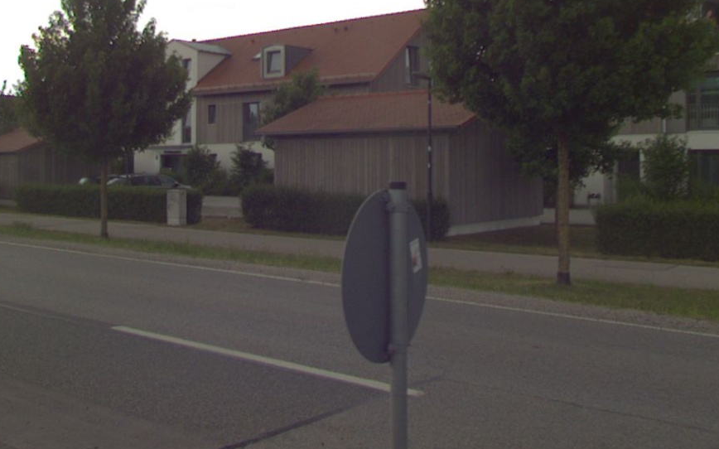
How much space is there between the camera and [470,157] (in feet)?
75.4

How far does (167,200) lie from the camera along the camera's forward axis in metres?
26.2

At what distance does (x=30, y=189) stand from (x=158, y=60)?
15097mm

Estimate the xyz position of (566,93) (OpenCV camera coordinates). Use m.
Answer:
(2.79, -1.76, 11.54)

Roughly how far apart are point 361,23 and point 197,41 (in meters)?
14.5

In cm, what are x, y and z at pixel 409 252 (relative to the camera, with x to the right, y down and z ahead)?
(107, 57, 1873)

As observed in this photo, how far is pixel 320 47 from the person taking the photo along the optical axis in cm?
4592

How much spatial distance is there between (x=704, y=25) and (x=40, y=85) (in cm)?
1383

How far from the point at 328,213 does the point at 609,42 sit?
41.6 ft

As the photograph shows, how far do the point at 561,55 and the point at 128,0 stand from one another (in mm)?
12172

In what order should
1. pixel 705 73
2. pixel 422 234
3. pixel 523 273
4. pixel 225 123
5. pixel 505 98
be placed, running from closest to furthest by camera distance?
pixel 705 73, pixel 505 98, pixel 523 273, pixel 422 234, pixel 225 123

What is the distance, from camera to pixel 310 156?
2478 centimetres

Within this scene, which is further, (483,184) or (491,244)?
(483,184)

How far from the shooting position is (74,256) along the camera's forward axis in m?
12.5

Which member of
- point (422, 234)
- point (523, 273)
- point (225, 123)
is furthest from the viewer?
point (225, 123)

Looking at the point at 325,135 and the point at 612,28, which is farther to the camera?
the point at 325,135

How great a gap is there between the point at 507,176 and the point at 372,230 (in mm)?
4662

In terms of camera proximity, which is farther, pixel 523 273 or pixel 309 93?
pixel 309 93

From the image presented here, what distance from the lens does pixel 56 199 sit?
3101 cm

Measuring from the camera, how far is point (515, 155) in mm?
23154

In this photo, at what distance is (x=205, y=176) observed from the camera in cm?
4596

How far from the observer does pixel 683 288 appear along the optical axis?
13392 mm

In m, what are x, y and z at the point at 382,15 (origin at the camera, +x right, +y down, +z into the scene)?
(1.26, -11.56, 46.61)
